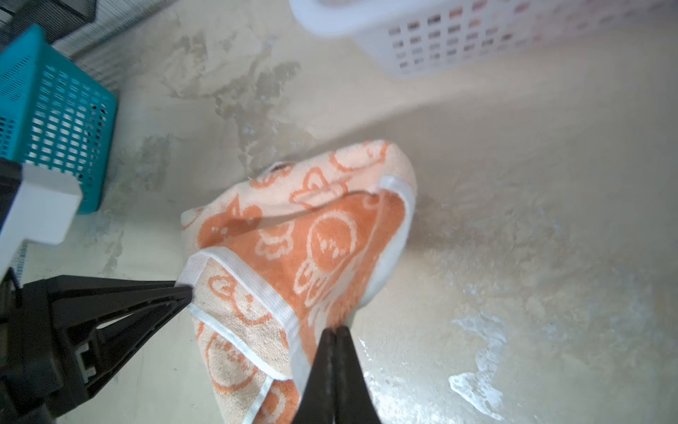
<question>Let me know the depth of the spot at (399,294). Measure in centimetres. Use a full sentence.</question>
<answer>The spot at (399,294) is at a depth of 18.7 centimetres.</answer>
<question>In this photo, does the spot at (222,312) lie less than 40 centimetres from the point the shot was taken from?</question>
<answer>Yes</answer>
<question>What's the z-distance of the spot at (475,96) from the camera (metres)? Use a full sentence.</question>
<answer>Along the camera's viewing axis, the spot at (475,96) is 0.187 metres out.</answer>
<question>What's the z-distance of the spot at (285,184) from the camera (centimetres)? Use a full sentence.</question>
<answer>The distance between the lens and the spot at (285,184) is 21.3 centimetres.</answer>
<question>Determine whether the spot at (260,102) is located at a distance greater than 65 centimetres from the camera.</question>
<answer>No</answer>
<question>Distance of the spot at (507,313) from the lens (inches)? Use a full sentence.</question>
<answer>The range from the camera to the spot at (507,313) is 6.2 inches.</answer>
